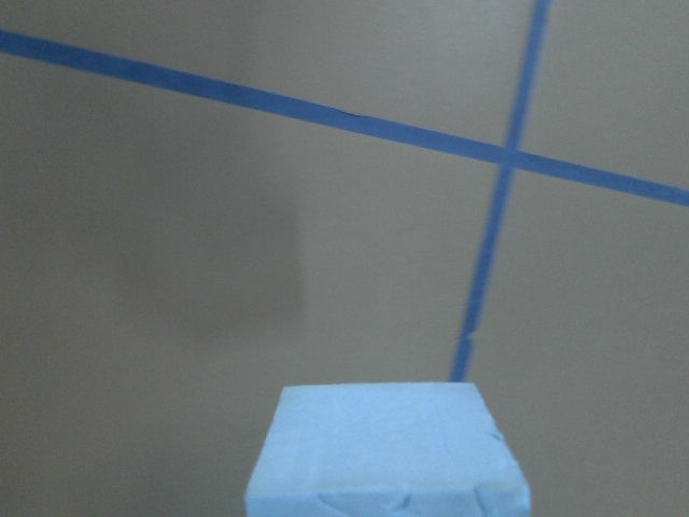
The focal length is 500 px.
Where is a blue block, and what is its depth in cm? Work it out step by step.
Location: (319, 462)
Endpoints: (263, 449), (508, 449)
Apparent size = 508 - 263 = 245 px
Physical size: about 6.5 cm
Distance = focal length * physical size / apparent size = 500 * 6.5 / 245 = 13.3 cm
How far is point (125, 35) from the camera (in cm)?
24.3
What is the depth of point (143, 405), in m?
0.262
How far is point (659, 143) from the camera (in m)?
0.310
